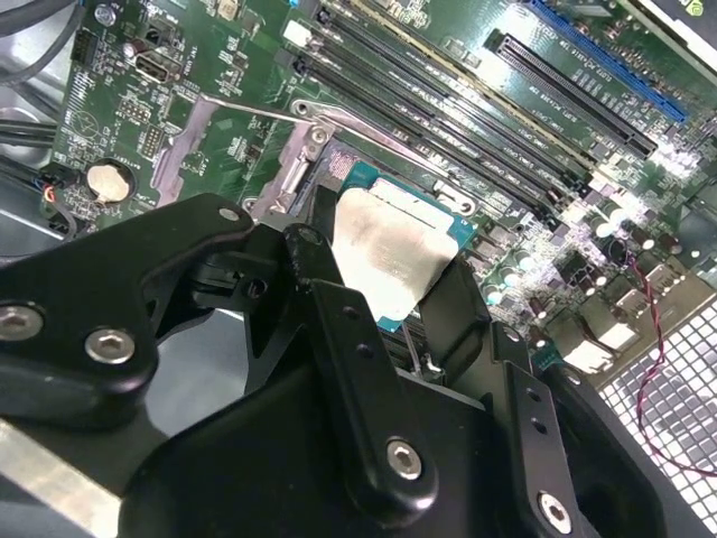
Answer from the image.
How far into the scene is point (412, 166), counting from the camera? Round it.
0.22m or so.
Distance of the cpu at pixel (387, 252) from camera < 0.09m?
no
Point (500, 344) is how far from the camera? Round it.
0.11m or so.
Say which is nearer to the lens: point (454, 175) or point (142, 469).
Pretty sure it's point (142, 469).
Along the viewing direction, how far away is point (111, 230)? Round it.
Roughly 0.08m.
